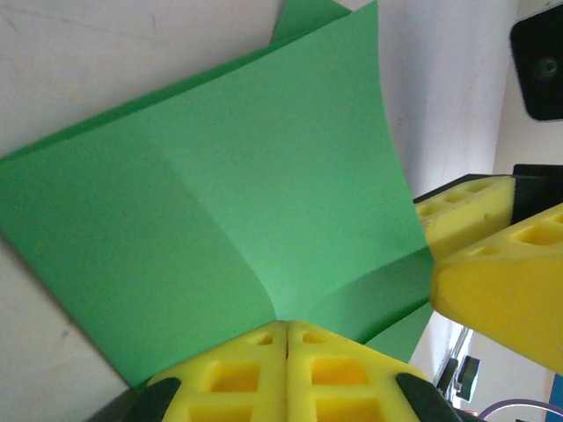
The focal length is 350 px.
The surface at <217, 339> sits 3.0 inches from the camera.
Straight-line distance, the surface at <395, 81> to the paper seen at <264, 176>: 3.8 inches.
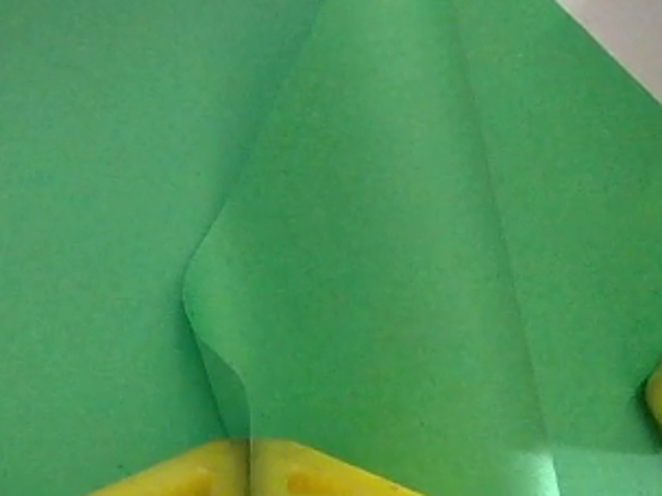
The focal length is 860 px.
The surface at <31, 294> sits 3.6 inches from the camera.
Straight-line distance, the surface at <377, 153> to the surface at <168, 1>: 1.2 inches.
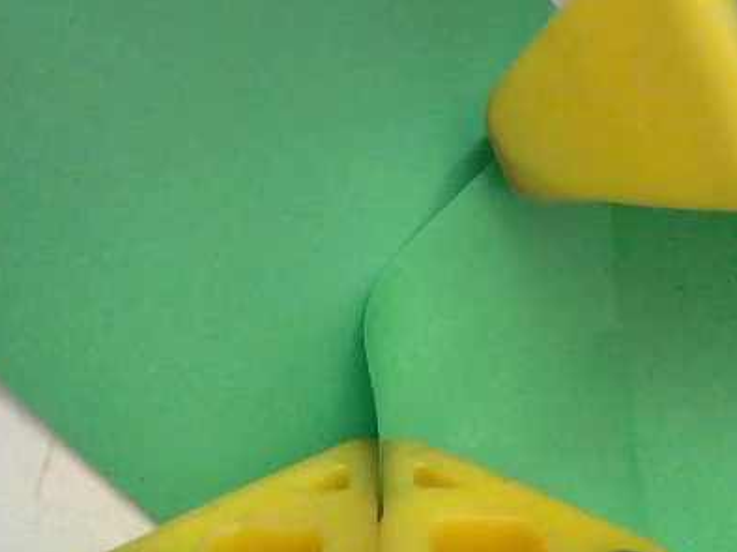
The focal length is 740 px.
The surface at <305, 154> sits 3.9 inches from the camera.
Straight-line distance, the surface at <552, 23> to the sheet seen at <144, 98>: 2.0 inches.
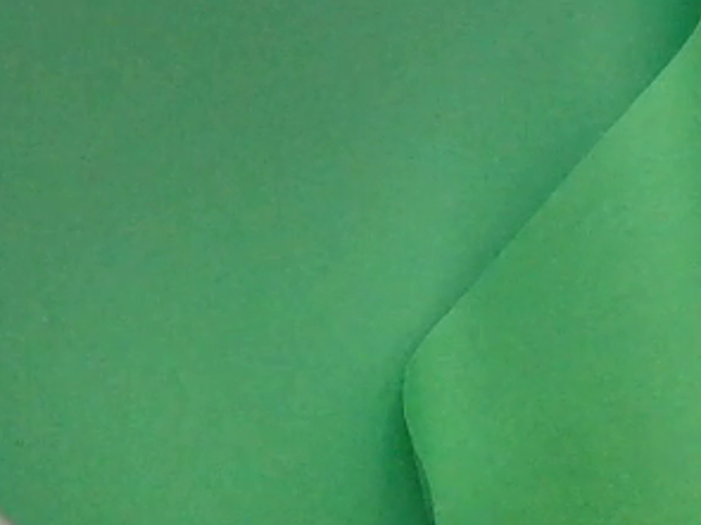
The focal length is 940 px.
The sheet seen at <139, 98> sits 3.8 inches from the camera.
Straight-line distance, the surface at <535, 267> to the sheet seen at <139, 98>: 1.8 inches.
